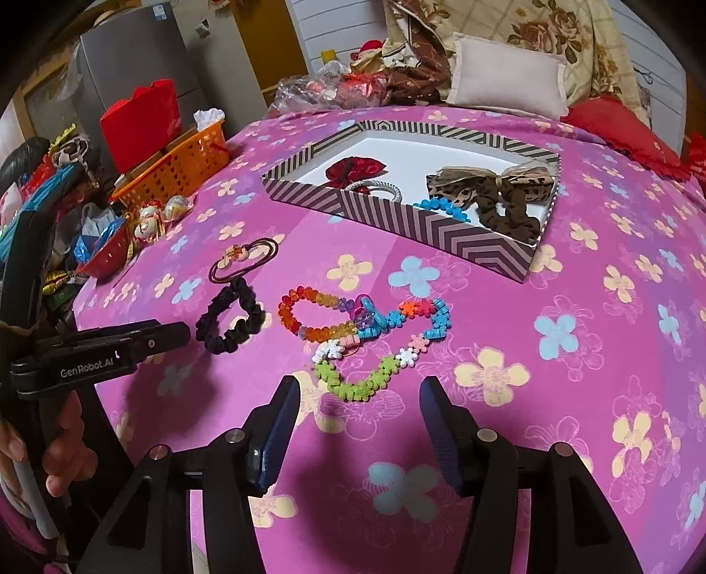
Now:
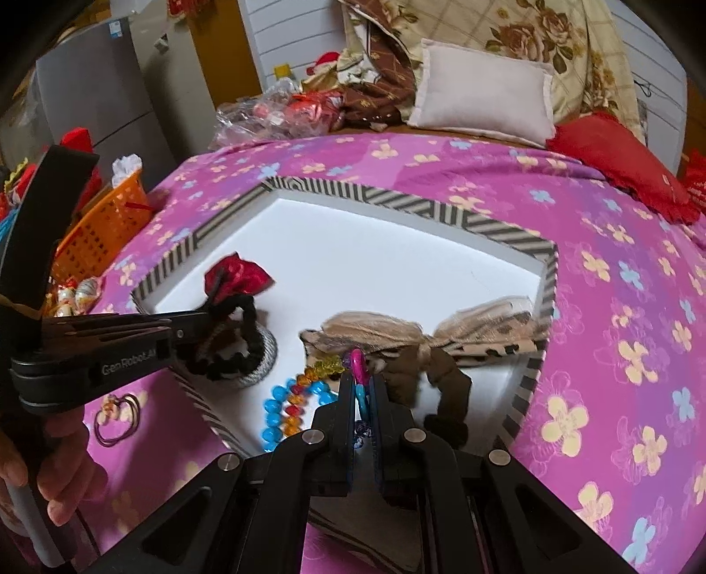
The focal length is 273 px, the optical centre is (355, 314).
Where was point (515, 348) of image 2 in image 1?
[543, 179]
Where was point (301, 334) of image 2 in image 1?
[428, 176]
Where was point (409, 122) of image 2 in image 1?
[447, 100]
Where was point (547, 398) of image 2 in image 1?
[569, 222]
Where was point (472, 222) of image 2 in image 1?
[510, 144]
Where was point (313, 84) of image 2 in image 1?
[360, 66]
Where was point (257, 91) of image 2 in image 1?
[304, 71]
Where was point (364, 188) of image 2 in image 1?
[439, 126]
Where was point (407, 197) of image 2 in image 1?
[468, 131]
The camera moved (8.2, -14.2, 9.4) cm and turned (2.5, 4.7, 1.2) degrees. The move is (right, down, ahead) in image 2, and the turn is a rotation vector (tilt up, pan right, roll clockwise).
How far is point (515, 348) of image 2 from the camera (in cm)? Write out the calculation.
In image 1: (543, 179)
Lens distortion: too large to triangulate
Depth by eye ≈ 11.9 cm
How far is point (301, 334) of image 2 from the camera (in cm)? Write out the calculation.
In image 1: (428, 176)
Lens distortion: too large to triangulate
Depth by eye ≈ 16.0 cm
